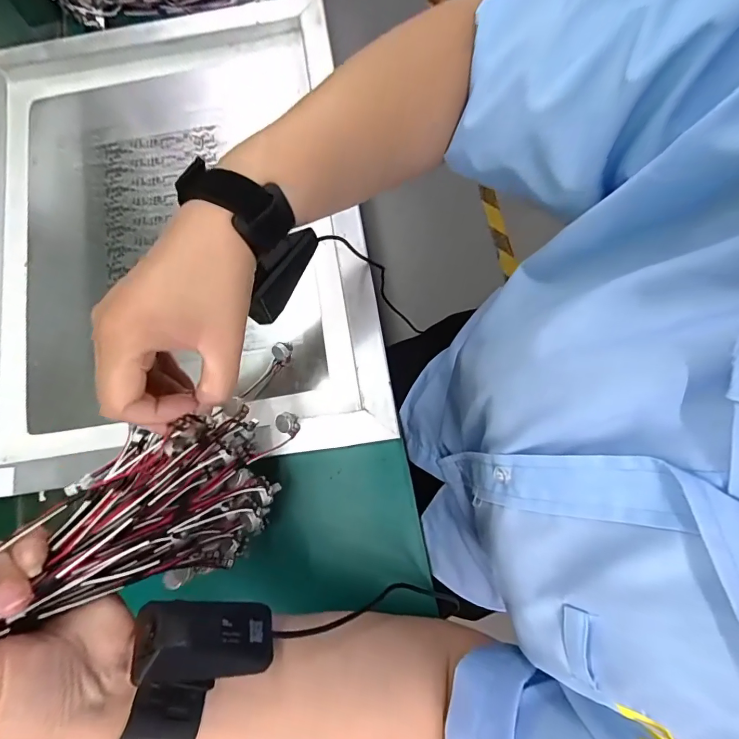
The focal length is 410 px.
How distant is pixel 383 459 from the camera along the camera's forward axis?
0.38 meters

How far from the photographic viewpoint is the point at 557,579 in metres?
0.22

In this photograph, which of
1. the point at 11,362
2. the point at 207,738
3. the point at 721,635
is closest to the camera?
the point at 721,635

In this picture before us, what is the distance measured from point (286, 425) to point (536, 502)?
19.4 centimetres

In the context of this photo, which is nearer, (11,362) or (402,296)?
(11,362)

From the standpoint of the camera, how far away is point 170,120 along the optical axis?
46.2 centimetres

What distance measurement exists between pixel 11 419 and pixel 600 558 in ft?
1.62

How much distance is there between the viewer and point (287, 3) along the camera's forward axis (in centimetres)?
47.5

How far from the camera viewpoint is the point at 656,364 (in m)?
0.19

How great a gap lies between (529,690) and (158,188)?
54.9 cm

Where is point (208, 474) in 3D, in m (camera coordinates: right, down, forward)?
(-0.111, 0.072, 0.267)

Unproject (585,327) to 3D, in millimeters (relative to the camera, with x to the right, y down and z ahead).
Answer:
(108, -20, 220)

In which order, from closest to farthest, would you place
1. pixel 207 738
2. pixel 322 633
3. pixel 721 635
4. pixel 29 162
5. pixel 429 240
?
1. pixel 721 635
2. pixel 207 738
3. pixel 322 633
4. pixel 29 162
5. pixel 429 240

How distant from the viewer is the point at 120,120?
46.1 centimetres

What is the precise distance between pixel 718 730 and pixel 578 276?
0.21 metres

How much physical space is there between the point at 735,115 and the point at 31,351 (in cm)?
53.5

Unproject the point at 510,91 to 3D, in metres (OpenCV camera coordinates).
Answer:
(0.076, -0.153, 0.242)

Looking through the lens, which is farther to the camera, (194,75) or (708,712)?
(194,75)

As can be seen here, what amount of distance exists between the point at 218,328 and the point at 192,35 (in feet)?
1.54

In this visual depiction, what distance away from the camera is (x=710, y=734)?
16.4cm

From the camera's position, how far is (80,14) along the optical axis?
0.48 metres

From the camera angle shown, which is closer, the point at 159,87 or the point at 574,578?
the point at 574,578

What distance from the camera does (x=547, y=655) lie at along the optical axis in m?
0.22
